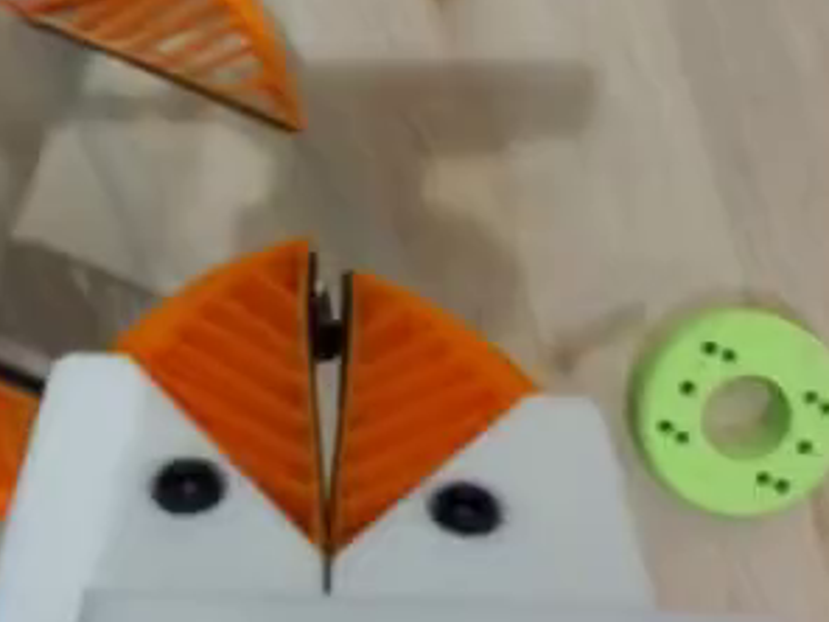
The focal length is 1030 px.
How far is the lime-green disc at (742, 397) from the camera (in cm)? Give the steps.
Physical size: about 8.9 cm
Edges: (742, 309), (742, 514)
Apparent size = 514 - 309 = 205 px
Distance from the camera = focal length * physical size / apparent size = 1030 * 8.9 / 205 = 44.7 cm
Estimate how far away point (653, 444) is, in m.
0.43
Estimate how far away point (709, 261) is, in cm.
44.1
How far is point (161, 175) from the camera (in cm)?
43.2
